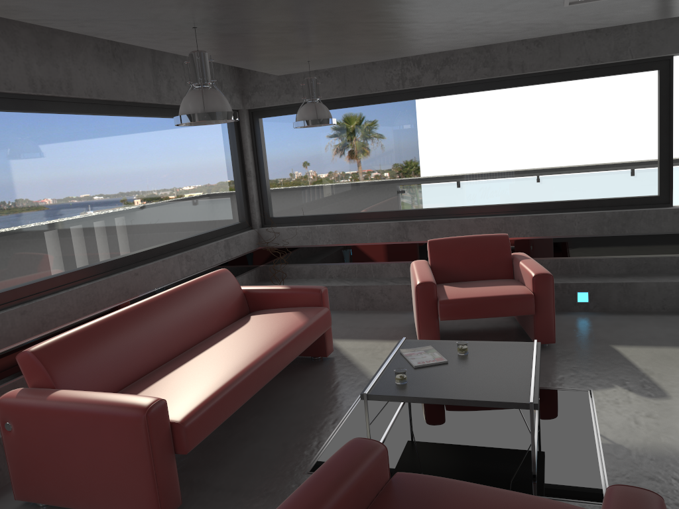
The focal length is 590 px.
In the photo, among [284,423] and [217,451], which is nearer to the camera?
[217,451]

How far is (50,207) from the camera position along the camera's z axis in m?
4.60

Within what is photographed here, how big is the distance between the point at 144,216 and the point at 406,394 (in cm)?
341

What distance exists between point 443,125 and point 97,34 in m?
4.15

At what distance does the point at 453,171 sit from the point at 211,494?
181 inches

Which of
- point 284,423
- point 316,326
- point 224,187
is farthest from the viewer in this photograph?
point 224,187

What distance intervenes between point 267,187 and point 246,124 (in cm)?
82

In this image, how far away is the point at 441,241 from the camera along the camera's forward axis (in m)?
5.86

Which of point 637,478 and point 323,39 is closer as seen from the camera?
point 637,478

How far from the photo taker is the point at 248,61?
16.1ft

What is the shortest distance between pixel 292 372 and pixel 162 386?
1.62 m

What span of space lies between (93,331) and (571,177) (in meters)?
5.01

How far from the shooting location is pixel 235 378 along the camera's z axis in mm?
3642

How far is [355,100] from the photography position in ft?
22.7

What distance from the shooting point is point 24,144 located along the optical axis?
4.39 m

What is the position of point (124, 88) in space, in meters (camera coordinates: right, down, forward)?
(-1.91, -1.48, 5.23)

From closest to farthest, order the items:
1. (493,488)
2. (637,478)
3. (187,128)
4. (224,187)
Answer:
(493,488)
(637,478)
(187,128)
(224,187)

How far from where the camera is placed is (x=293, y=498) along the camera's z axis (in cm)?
202

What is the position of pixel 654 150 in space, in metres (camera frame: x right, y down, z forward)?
(3.24, -1.07, 6.03)

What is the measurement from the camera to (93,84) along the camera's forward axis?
4876 millimetres

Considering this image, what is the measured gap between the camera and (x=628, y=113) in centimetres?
605

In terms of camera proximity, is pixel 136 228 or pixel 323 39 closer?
pixel 323 39

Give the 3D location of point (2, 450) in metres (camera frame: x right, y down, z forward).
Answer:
(-2.08, 1.21, 3.62)
